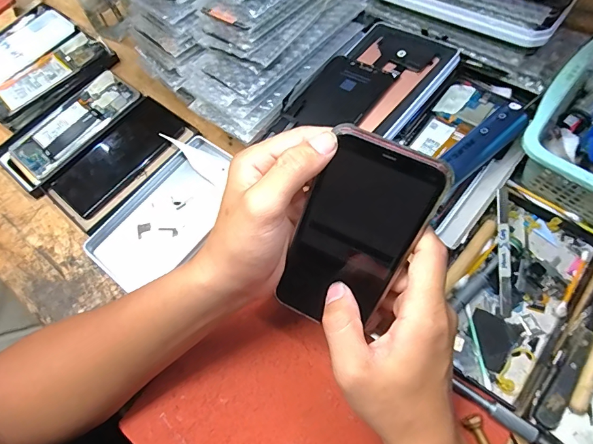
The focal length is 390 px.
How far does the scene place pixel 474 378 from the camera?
32.7 centimetres

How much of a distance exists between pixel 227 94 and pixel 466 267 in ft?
0.889

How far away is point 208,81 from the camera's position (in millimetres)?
378

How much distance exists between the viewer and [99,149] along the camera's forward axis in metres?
0.442

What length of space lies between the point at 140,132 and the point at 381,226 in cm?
32.9

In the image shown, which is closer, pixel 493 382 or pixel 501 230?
pixel 493 382

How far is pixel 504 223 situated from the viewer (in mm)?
360

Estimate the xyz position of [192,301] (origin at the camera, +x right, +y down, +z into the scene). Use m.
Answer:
(-0.072, 0.055, 0.259)

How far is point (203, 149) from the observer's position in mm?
454

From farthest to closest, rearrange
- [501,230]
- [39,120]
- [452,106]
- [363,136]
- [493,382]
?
[39,120] > [452,106] > [501,230] > [493,382] > [363,136]

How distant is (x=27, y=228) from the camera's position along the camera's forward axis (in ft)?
1.352

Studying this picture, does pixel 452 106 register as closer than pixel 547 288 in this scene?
No

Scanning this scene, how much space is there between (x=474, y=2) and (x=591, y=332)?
0.992 feet

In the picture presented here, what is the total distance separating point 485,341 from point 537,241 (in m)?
0.109

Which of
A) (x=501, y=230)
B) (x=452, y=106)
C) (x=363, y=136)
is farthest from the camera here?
(x=452, y=106)

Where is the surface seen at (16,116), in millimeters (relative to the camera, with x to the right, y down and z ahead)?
(-355, -134, 459)

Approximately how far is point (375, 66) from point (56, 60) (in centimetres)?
41.9

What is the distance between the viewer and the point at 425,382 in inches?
9.57

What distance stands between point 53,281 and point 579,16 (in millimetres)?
602

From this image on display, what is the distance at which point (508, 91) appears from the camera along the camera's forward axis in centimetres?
41.5

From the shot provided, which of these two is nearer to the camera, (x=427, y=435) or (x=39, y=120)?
(x=427, y=435)

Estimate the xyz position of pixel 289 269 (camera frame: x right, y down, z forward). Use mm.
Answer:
(-6, 36, 295)

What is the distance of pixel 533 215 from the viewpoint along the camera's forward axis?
15.16 inches
